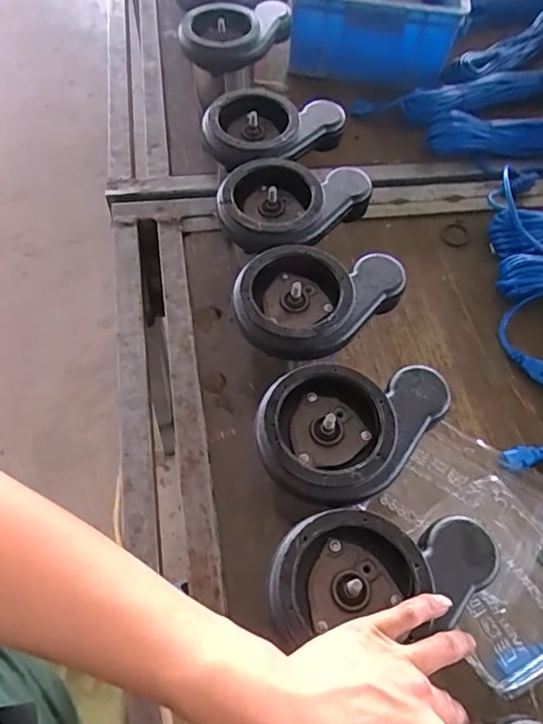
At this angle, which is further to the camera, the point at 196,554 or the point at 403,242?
the point at 403,242

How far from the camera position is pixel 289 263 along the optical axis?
0.550 meters

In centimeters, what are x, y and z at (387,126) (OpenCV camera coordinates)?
(20.7, -42.1, 95.4)

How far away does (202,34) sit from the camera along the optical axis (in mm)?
803

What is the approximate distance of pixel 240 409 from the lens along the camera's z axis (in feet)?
2.166

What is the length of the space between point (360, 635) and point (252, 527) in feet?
0.814

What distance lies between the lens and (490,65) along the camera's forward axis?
3.455ft

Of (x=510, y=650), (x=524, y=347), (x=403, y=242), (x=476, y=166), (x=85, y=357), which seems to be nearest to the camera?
(x=510, y=650)

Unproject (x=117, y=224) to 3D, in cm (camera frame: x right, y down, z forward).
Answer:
(-23.1, -20.7, 80.2)

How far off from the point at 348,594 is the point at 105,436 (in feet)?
3.842

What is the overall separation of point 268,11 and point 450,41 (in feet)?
1.239

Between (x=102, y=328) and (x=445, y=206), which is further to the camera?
(x=102, y=328)

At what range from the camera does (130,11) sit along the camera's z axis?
47.56 inches

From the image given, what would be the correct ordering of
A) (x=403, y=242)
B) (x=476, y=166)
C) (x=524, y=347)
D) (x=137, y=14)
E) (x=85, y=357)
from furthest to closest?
(x=85, y=357), (x=137, y=14), (x=476, y=166), (x=403, y=242), (x=524, y=347)

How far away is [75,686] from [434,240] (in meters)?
0.737

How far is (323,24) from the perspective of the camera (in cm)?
97.2

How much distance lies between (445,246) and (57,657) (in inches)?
30.01

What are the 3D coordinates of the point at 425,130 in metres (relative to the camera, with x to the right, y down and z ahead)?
(0.273, -0.410, 0.947)

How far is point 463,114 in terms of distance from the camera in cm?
94.6

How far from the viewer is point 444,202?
0.877 meters

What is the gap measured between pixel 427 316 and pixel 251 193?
1.009ft

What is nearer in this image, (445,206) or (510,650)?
(510,650)

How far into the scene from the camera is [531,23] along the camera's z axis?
3.805ft
